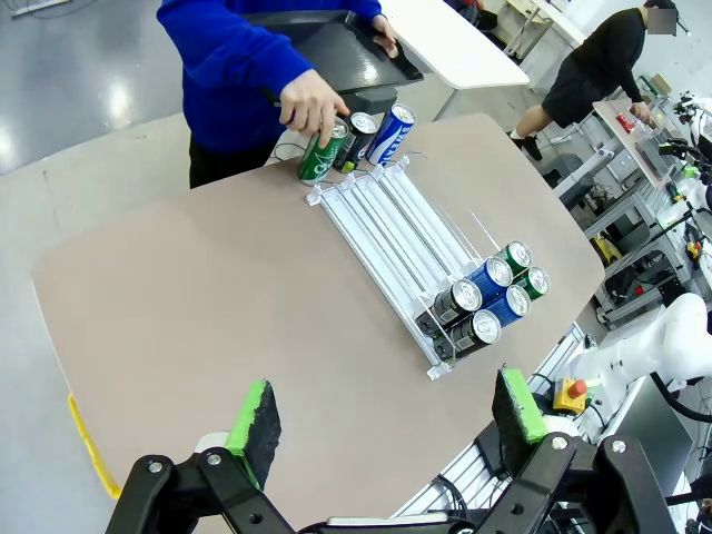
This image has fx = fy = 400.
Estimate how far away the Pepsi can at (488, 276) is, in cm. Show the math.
Actual size ≈ 5.2 cm
Endpoints: (480, 266), (502, 291)
Size in the image = √((502 − 480)² + (291 − 266)²) = 33 px
Distance = focal length × actual size ÷ size in the image = 400 × 5.2 ÷ 33 = 63.0 cm
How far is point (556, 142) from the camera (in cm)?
284.0
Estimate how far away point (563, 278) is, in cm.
88.8
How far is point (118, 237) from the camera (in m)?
0.53
